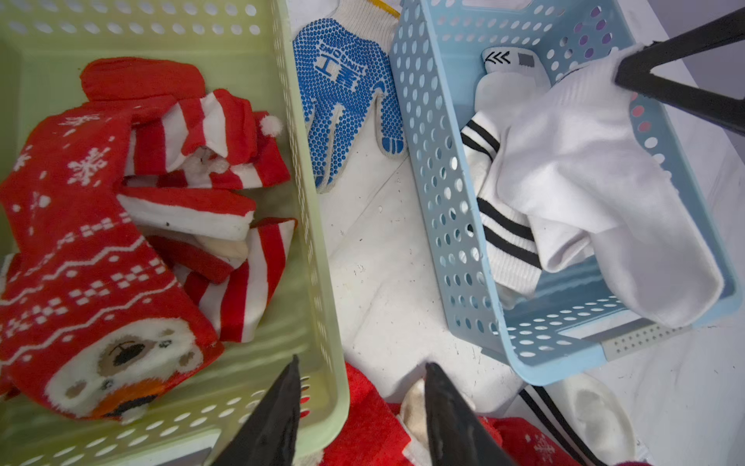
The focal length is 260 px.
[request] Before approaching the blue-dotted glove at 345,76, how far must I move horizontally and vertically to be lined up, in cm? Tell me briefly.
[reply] Approximately 2.0 cm to the left and 9.7 cm up.
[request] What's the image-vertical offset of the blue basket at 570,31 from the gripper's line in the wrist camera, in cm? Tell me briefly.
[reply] A correction of 13.9 cm up.
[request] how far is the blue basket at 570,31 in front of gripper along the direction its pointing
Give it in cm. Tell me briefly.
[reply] Estimated 27.6 cm.
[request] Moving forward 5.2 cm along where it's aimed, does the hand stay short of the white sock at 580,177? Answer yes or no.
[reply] yes
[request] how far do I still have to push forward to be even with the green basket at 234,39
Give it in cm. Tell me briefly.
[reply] Approx. 21.3 cm.
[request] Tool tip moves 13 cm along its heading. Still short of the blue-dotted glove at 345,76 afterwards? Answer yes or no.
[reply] yes
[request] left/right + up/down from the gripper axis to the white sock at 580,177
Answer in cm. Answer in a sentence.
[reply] The gripper should go 13.9 cm to the right and 4.0 cm up.
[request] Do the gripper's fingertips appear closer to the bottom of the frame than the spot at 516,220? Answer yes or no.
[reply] Yes.
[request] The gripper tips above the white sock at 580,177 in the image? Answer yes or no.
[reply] No.
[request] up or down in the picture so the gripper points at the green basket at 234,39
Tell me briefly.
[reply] It's up.
